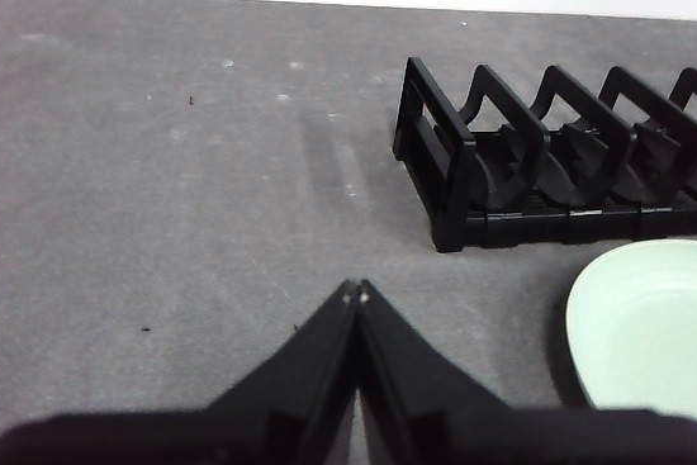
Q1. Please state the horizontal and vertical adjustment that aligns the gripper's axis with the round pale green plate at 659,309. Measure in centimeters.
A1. Go 17.0 cm to the right and 10.8 cm down.

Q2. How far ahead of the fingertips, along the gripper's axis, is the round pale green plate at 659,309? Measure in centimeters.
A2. That'd be 16.4 cm.

